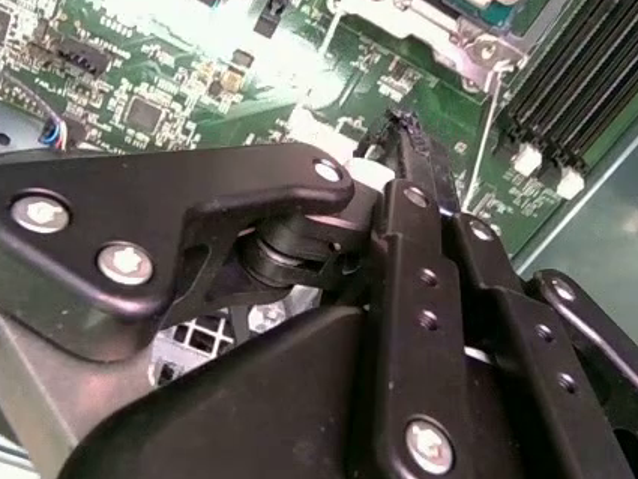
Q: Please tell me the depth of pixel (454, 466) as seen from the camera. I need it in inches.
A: 2.6 inches
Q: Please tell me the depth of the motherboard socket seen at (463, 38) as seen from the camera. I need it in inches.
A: 7.9 inches
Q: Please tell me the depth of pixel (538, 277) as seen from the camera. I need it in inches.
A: 4.9 inches
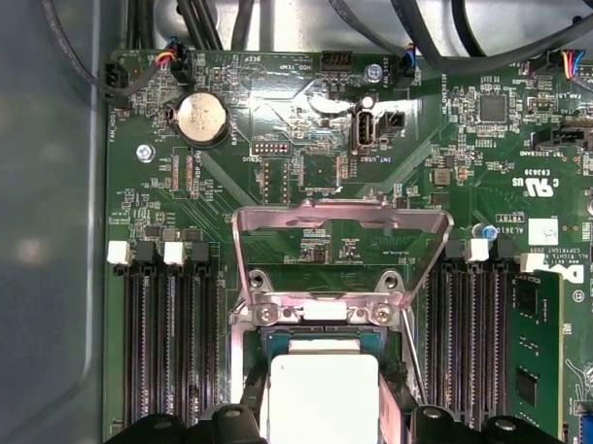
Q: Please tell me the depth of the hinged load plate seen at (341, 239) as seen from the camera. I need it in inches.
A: 6.4 inches
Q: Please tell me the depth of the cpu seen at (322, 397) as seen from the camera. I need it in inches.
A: 5.8 inches
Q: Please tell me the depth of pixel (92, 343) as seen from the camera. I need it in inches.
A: 6.0 inches
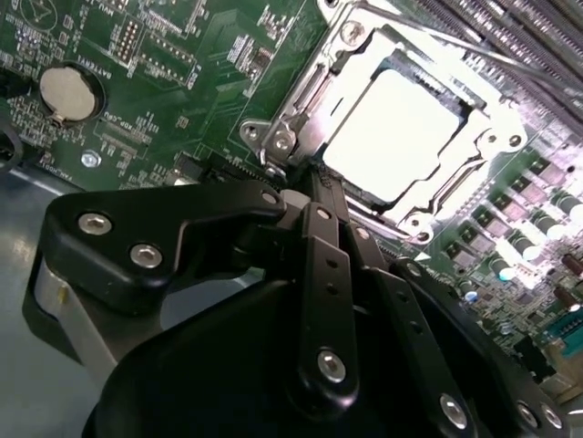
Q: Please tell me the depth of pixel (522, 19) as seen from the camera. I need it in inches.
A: 5.0 inches
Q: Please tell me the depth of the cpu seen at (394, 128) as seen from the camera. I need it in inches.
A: 5.5 inches
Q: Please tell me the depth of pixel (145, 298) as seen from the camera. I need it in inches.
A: 2.8 inches
